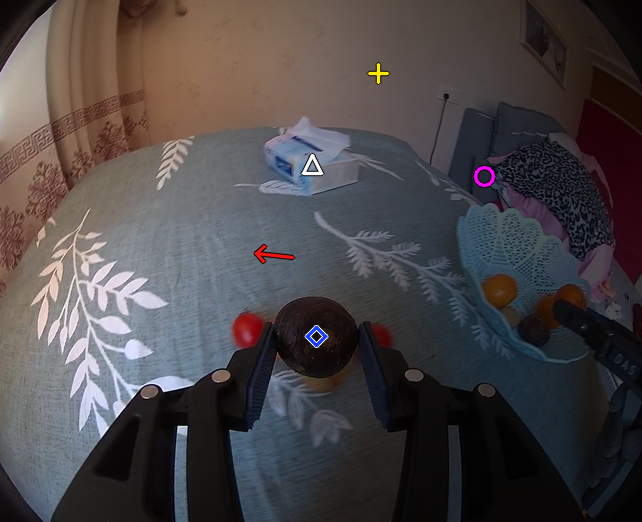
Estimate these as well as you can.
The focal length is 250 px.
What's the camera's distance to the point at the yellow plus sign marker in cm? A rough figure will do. 92cm
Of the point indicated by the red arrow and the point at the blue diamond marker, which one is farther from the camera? the point indicated by the red arrow
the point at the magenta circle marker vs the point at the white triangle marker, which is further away the point at the magenta circle marker
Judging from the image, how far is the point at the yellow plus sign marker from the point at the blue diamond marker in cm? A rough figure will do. 126cm
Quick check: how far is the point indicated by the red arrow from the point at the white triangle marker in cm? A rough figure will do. 14cm
